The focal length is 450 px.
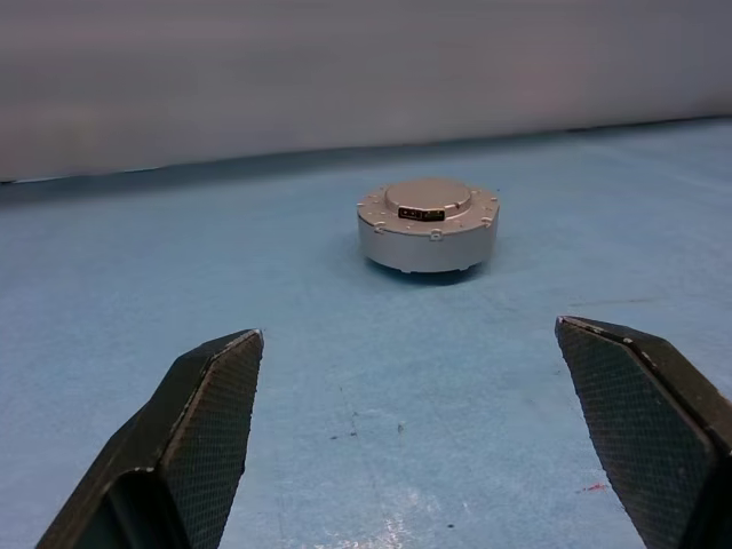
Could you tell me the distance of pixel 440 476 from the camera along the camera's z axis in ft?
0.549

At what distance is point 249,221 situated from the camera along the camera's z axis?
1.229 ft

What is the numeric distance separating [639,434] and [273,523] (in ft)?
0.410

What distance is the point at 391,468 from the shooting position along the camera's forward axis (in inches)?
6.74

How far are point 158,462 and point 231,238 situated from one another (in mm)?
301

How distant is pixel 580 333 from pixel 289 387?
14.6 centimetres

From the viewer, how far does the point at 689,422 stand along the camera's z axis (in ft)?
0.209

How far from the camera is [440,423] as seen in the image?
0.189 m

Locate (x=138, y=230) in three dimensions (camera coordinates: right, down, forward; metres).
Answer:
(-0.187, -0.037, 0.369)

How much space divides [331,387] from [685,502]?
159 mm

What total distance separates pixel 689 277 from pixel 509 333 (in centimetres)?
13.9

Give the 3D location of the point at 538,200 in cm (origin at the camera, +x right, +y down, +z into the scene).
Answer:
(15.0, -6.6, 39.6)

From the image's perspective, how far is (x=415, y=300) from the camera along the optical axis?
269mm

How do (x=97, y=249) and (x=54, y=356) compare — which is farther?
(x=97, y=249)

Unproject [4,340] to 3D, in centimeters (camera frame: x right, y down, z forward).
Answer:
(-20.3, 3.6, 24.9)

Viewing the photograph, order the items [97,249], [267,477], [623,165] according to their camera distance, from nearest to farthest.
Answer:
[267,477] → [97,249] → [623,165]

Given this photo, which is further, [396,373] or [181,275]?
[181,275]

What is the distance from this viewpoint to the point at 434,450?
177 mm

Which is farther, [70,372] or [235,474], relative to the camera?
[70,372]

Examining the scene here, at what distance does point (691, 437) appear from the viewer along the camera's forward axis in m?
0.063

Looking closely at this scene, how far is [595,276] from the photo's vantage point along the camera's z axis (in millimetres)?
286

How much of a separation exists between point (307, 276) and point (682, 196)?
346 mm

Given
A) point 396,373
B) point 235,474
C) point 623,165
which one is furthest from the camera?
point 623,165
